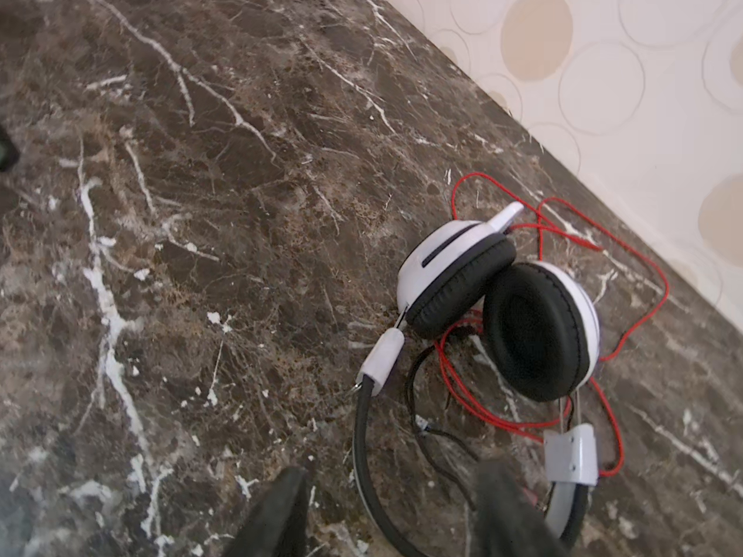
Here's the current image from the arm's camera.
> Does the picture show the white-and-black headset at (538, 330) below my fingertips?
No.
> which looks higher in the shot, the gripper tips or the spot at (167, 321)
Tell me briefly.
In the shot, the spot at (167, 321) appears higher than the gripper tips.
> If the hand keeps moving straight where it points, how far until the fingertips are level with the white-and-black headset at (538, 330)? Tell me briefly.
Approximately 17.5 centimeters.
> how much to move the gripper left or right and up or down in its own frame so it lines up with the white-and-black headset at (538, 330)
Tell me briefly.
Shift 11.1 centimeters to the right and 9.0 centimeters down.
